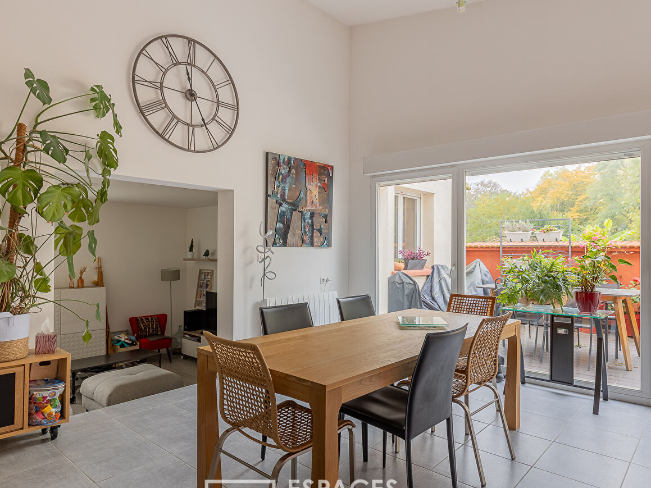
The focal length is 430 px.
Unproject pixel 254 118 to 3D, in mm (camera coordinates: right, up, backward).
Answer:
(-681, 1204, -4161)

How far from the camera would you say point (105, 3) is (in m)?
3.12

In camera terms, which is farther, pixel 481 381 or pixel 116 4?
pixel 116 4

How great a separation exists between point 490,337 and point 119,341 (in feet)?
20.7

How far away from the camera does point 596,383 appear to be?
3.40 metres

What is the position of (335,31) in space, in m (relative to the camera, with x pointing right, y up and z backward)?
(0.11, 2.48, -5.11)

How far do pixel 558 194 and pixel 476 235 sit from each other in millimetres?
825

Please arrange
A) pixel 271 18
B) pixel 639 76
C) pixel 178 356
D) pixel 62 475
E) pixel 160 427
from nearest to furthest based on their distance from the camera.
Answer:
1. pixel 62 475
2. pixel 160 427
3. pixel 639 76
4. pixel 271 18
5. pixel 178 356

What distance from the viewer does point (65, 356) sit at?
2765mm

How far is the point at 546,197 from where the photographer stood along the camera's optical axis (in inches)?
160

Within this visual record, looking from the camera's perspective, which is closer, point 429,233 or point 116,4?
point 116,4

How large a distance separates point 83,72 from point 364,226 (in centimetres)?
321

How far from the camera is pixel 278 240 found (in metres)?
4.33

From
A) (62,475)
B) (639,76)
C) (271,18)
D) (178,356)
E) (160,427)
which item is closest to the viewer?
(62,475)

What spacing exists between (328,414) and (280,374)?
26cm

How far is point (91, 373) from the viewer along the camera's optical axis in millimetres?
6256

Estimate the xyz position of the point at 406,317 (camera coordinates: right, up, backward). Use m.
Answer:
(0.60, -0.54, -3.22)

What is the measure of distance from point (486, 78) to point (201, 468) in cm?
411

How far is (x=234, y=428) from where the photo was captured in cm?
190

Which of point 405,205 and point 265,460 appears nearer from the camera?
point 265,460

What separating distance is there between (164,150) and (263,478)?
98.0 inches

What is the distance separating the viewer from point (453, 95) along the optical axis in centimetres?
449

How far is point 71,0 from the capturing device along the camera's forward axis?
295cm
